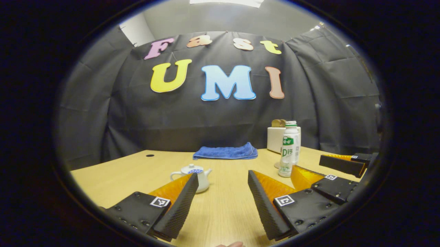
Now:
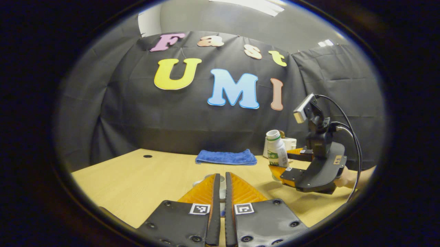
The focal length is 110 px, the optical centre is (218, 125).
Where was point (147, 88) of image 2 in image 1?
[145, 93]
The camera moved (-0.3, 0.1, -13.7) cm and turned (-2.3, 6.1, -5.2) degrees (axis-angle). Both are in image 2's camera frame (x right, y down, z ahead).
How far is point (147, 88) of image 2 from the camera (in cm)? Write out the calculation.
In image 1: (145, 93)
Lens distortion: too large to triangulate
Estimated depth ≈ 65.6 cm
